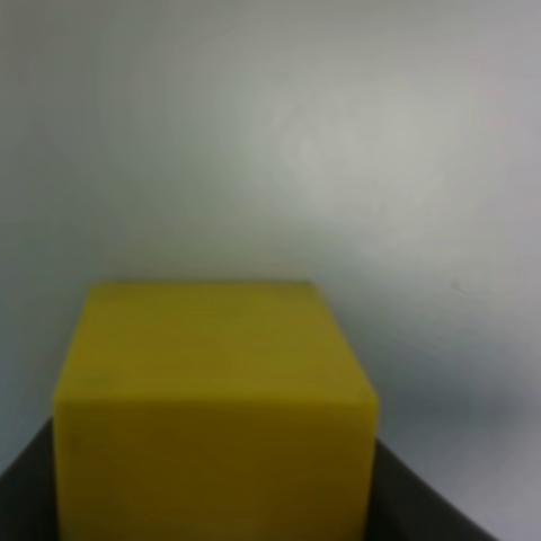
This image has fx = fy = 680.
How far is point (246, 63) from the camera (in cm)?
10.7
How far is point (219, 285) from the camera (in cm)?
11.9
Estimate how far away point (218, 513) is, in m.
0.086
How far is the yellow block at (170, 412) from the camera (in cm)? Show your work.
True size ~ 4.0 cm
Opposite edges: (54, 412), (377, 412)
Apparent size = 377 - 54 = 323 px
Depth = focal length * true size / apparent size = 680 * 4.0 / 323 = 8.4 cm
